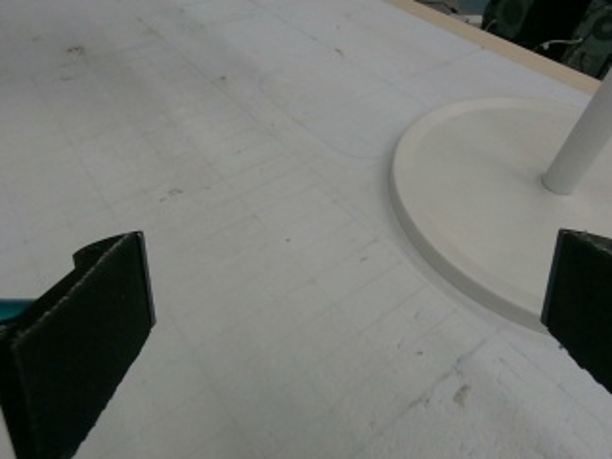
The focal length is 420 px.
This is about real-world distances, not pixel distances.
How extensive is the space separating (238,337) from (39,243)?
0.132m

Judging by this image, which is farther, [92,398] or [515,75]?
[515,75]

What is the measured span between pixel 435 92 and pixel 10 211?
1.067ft

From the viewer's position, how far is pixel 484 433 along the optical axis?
0.172 m

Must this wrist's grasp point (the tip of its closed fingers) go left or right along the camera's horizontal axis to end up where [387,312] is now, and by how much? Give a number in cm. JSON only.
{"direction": "right", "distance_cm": 3.3}

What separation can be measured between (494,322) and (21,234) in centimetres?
26.5

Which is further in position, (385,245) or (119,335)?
(385,245)

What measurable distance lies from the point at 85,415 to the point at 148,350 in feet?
0.446

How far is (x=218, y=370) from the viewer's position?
0.616ft

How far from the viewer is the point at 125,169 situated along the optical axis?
279 millimetres

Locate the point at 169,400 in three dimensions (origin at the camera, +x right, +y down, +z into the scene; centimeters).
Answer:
(-5.9, 7.4, 17.8)

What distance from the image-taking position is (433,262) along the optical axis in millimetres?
228

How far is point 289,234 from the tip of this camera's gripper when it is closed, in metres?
0.132

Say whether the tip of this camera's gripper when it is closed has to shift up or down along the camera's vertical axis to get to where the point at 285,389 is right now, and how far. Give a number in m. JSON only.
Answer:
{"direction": "down", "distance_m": 0.064}

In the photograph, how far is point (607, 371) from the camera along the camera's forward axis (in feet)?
0.255

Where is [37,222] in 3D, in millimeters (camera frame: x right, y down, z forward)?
(-161, -4, 245)

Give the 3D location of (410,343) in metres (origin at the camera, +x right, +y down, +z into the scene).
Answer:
(0.050, 0.054, 0.199)

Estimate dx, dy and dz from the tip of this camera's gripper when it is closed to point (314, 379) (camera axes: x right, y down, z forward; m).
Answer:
(-0.004, 0.061, 0.073)

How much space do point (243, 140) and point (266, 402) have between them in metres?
0.189

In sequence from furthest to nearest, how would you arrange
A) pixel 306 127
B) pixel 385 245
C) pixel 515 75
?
pixel 515 75, pixel 306 127, pixel 385 245

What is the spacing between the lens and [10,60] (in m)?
0.378

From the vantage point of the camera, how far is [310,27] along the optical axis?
0.436 metres

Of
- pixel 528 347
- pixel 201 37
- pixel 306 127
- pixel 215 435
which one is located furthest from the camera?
pixel 201 37

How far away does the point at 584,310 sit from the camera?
82mm

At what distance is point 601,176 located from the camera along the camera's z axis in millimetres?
267

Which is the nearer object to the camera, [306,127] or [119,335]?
[119,335]

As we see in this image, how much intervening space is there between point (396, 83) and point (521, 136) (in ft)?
0.389
